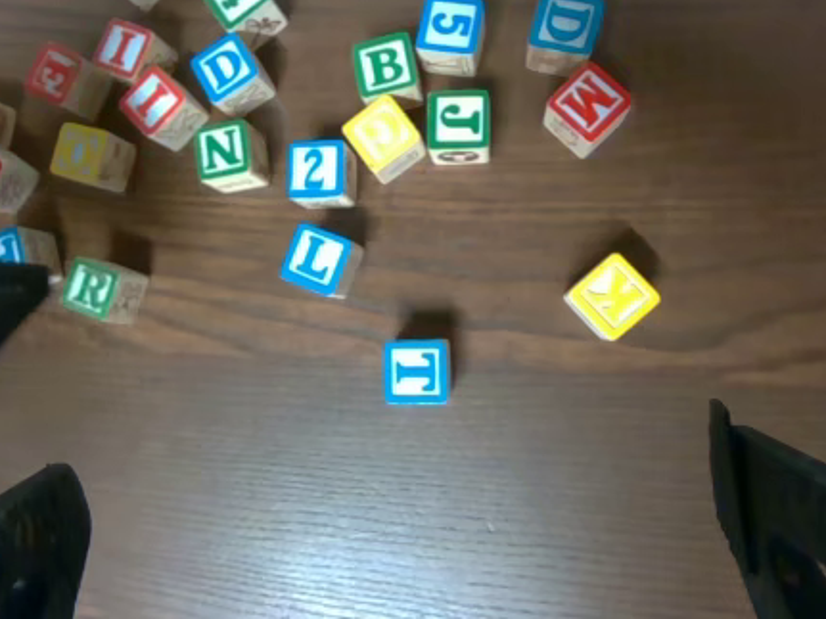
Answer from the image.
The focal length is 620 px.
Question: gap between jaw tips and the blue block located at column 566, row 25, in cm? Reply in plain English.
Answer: 27.4 cm from the fingertips.

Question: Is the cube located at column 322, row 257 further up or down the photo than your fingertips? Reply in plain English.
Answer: In the photo, the cube located at column 322, row 257 appears further up.

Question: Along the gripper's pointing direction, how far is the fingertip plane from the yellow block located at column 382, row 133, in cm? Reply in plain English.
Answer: 24.4 cm in the pointing direction.

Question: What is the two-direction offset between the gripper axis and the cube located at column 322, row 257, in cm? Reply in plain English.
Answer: You'd move 3.0 cm to the left and 5.3 cm down.

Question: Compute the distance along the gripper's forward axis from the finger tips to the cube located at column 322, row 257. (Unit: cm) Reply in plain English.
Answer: That'd be 21.7 cm.

